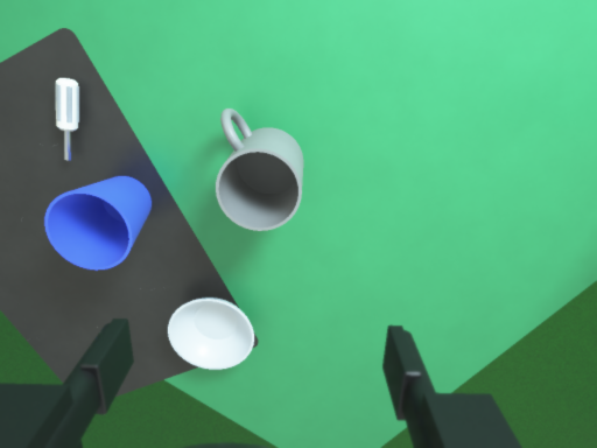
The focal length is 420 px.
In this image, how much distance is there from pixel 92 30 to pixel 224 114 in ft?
0.598

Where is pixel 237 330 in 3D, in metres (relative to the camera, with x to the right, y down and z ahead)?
(-0.085, 0.147, 0.576)

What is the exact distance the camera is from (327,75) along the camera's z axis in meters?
0.448

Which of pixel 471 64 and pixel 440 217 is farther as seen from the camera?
pixel 440 217

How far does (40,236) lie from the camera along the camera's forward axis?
0.533 meters

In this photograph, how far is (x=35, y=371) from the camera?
1620mm

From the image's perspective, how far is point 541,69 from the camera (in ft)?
1.443

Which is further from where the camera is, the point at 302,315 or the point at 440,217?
the point at 302,315

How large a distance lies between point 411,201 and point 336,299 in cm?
16.4

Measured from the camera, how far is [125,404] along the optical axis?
167.4 cm

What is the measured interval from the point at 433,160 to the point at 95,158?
0.395 metres

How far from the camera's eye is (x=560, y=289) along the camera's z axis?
0.543 meters

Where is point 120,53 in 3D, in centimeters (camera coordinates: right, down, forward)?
(-19.0, -18.2, 44.5)

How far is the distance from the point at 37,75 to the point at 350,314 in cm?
47.0

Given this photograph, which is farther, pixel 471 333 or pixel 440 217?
pixel 471 333

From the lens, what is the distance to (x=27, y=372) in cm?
162.3

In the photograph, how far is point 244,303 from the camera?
56.5cm
